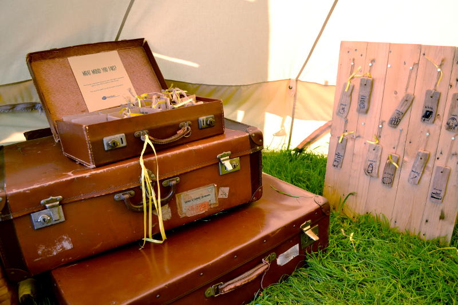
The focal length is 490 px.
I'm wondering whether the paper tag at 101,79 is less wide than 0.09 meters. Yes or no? no
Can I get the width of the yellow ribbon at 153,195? about 0.04 meters
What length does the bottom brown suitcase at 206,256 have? about 0.69 meters
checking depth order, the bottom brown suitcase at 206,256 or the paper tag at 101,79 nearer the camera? the bottom brown suitcase
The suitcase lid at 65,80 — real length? about 0.36 meters
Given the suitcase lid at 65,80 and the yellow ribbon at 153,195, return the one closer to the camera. the yellow ribbon
